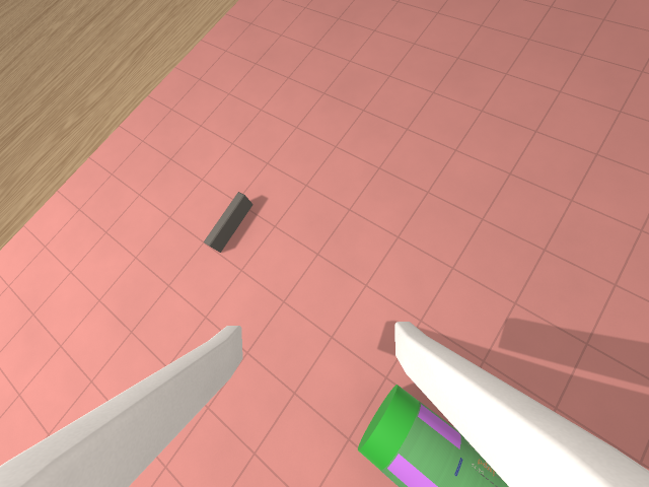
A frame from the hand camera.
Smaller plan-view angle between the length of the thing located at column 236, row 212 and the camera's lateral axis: 60 degrees
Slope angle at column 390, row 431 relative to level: 3 degrees
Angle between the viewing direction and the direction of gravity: 21 degrees
